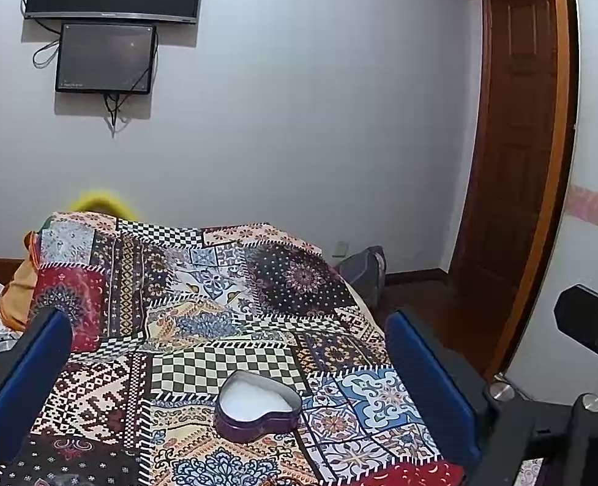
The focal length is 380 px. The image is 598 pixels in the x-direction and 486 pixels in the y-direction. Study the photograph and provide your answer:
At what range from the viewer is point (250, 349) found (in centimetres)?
53.9

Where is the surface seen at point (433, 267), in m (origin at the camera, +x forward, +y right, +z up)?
(2.417, 0.905, -0.178)

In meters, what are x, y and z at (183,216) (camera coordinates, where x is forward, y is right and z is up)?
(1.620, -0.514, 0.114)

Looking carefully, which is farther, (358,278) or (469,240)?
(469,240)

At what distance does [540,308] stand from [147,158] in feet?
5.464

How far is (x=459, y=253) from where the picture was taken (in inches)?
88.36

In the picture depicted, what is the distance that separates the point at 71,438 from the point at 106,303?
419 millimetres

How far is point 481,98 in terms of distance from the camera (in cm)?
199.7

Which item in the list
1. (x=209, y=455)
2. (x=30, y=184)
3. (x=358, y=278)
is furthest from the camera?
(x=358, y=278)

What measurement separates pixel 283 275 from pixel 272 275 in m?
0.028

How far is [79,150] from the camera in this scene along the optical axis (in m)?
1.324

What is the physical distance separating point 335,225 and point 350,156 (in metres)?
0.365

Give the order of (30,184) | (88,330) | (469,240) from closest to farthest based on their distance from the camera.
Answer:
1. (88,330)
2. (30,184)
3. (469,240)

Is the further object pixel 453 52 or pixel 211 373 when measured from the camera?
pixel 453 52

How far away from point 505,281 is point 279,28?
174.9 centimetres

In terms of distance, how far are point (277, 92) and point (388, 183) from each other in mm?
803

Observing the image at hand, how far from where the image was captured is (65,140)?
1.282m

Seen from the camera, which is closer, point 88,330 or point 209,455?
point 209,455

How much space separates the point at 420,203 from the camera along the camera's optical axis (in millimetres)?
2163

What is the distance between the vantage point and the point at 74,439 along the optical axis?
0.995 ft

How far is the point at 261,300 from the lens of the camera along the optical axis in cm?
85.3

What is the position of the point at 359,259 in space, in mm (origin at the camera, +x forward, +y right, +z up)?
(1888, 307, -87)

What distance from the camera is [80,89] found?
1.180m
